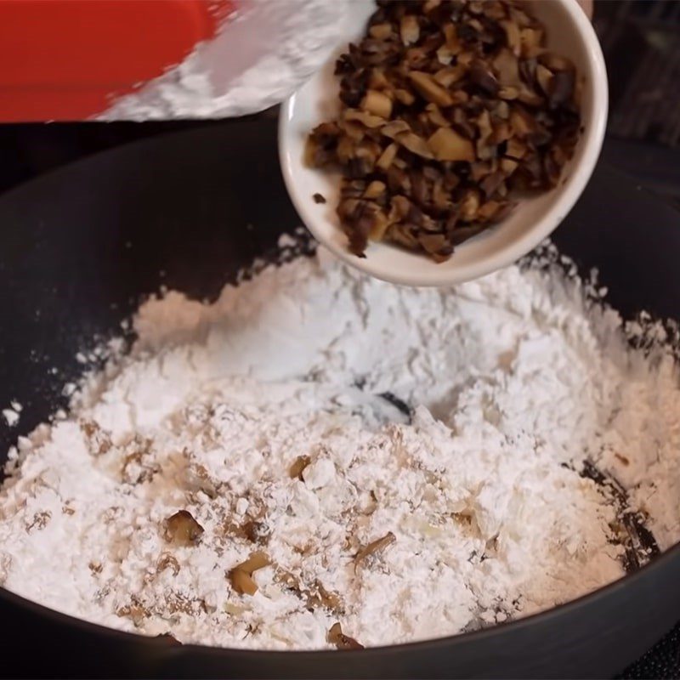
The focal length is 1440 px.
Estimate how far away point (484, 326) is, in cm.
51.5
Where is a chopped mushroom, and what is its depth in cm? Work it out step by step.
Pixel: (246, 573)
Endpoints: (235, 590), (263, 552)
Span in pixels = √((263 - 235)² + (590 - 552)²) = 47 px
Physical span ≈ 1.4 cm
Distance from the camera = focal length · physical span / span in pixels = 1440 · 1.4 / 47 = 42.9 cm
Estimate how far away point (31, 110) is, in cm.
41.2
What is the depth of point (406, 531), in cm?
44.8
